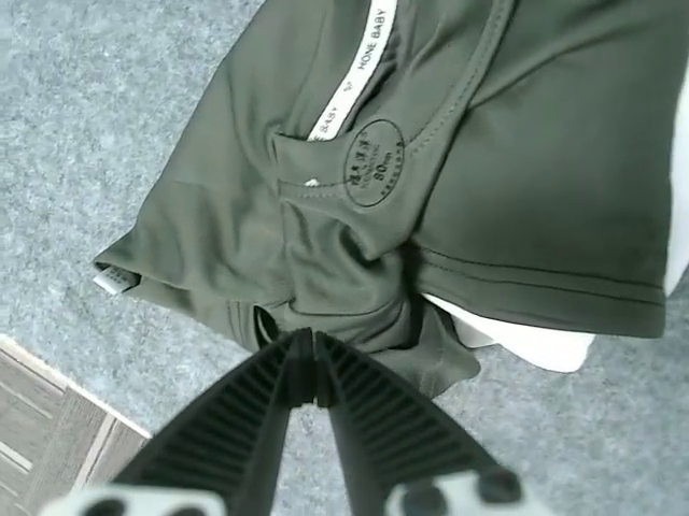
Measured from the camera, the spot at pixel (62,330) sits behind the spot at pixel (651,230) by 9.2 cm.
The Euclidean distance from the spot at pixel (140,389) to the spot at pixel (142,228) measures 8.6 cm.
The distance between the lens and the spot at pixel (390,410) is 9.7 cm.
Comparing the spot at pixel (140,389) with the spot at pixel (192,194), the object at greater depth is the spot at pixel (140,389).
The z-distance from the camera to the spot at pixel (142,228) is 22.0 cm.
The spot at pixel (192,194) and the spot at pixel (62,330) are 10.6 cm apart.
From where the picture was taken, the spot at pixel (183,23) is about 20.5 cm away.
